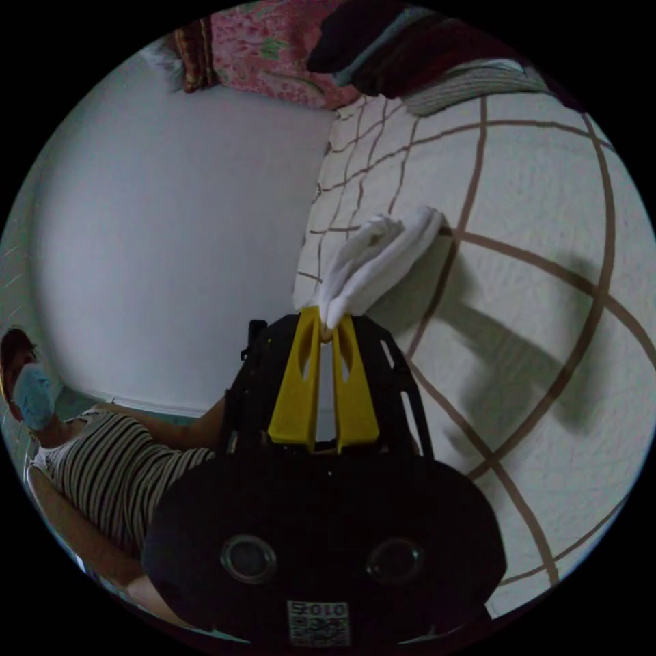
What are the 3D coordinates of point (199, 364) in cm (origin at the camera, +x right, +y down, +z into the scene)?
(-104.0, 23.5, 132.5)

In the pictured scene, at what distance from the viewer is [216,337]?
4.171 ft

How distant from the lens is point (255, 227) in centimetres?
100.7

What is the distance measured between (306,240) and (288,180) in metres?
0.395

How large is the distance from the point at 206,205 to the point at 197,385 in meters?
1.392

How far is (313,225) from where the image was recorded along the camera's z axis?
1.019 metres

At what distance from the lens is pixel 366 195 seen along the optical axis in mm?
562

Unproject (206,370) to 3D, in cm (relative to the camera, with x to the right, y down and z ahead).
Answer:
(-101.3, 29.0, 137.0)

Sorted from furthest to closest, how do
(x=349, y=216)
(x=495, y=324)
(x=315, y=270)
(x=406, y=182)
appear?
(x=315, y=270) → (x=349, y=216) → (x=406, y=182) → (x=495, y=324)

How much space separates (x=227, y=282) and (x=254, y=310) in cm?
26.8

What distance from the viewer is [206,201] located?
0.822m

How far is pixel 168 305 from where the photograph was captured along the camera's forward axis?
40.64 inches

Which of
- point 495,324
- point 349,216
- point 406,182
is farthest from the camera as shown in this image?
point 349,216

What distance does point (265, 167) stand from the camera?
829mm

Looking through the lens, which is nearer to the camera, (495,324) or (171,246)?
(495,324)

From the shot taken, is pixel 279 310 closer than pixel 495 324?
No

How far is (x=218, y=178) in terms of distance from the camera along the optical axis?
2.538ft

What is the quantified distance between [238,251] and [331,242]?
622 mm

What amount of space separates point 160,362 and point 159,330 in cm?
30.6

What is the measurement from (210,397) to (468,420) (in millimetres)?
1884

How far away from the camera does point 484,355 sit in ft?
0.700

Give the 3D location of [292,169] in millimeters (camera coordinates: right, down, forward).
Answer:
(-218, -987, 876)

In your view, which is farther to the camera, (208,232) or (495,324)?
(208,232)
